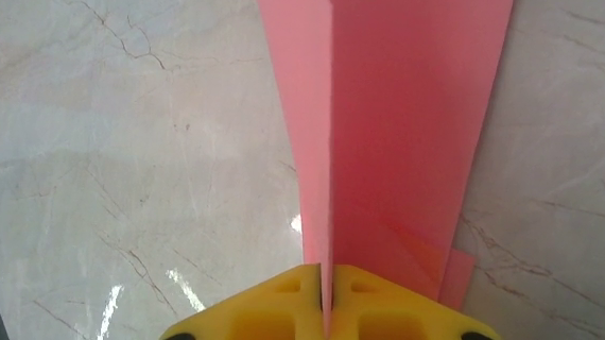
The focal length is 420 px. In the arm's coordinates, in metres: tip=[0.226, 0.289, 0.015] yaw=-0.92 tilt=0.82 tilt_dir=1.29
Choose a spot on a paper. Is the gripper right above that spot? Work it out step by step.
Paper: pixel (411, 34)
Going straight down, the gripper lands at: (341, 283)
Offset right in the image ≈ 0.022 m
Offset up in the image ≈ 0.056 m
Image right, in the arm's axes = (cos(yaw), sin(yaw)) = (cos(-0.92), sin(-0.92)) = (0.606, -0.796)
Image up, in the arm's axes = (-sin(yaw), cos(yaw)) = (0.796, 0.606)
Move = offset right · image right + offset up · image up = 0.022 · (0.606, -0.796) + 0.056 · (0.796, 0.606) = (0.058, 0.016) m
Goal = tip + move = (0.226, 0.289) + (0.058, 0.016) = (0.284, 0.305) m
Distance to move = √(0.058² + 0.016²) = 0.060 m
Lined up (within 0.02 m)? 0.060 ≥ 0.02, so no
